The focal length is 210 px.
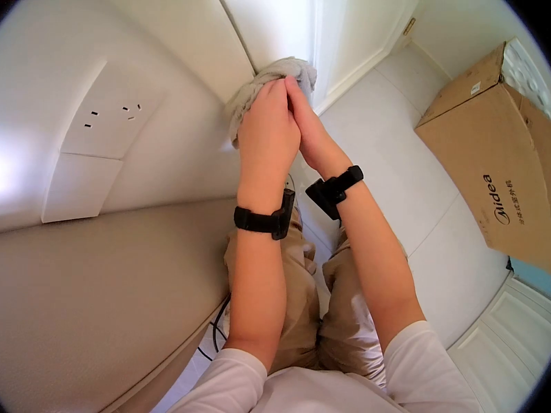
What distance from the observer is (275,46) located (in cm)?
28.1

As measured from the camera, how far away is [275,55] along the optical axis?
28.2 cm

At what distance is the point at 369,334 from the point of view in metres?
0.319

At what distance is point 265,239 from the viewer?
0.250 metres

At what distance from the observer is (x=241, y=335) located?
10.43 inches

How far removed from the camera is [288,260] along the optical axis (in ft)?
1.077

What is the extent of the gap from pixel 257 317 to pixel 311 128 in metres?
0.266

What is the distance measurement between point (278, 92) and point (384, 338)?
373mm

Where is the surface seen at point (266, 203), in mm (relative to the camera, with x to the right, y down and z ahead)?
(-10, -3, 241)

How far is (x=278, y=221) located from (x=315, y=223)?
0.649 m

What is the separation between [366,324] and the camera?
32.3 centimetres

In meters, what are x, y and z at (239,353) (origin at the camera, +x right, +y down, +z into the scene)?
(-0.047, 0.206, 0.243)

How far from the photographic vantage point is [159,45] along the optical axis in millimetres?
118

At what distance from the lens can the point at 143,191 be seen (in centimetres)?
24.2

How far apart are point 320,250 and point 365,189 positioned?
2.298 feet

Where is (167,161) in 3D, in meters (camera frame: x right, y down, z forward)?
(-0.143, -0.062, 0.252)
